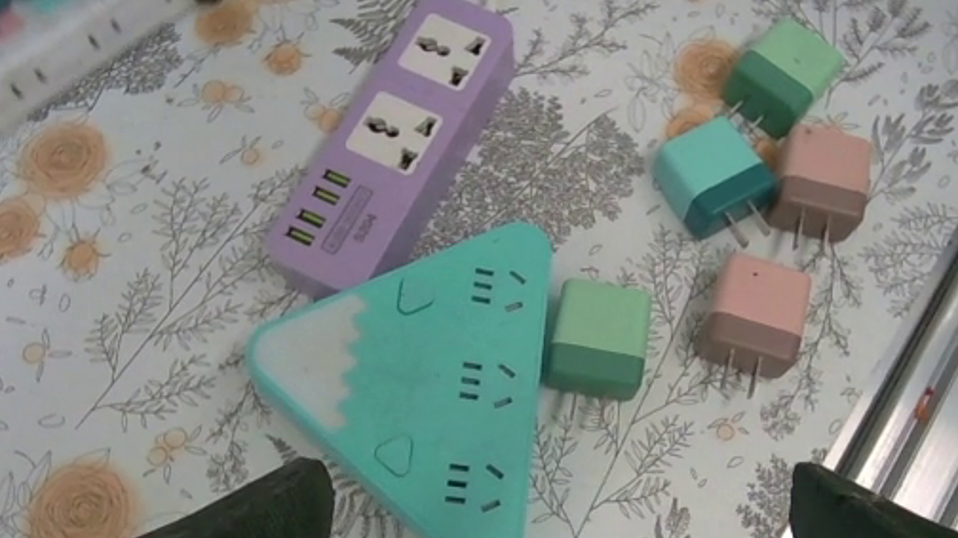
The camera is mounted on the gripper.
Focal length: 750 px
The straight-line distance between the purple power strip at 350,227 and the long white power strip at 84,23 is 19.8 centimetres.
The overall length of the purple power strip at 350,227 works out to 16.2 centimetres.
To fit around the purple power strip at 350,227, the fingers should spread 5.5 centimetres.
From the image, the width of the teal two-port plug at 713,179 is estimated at 4.6 centimetres.
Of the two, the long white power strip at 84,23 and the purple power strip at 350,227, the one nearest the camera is the purple power strip.
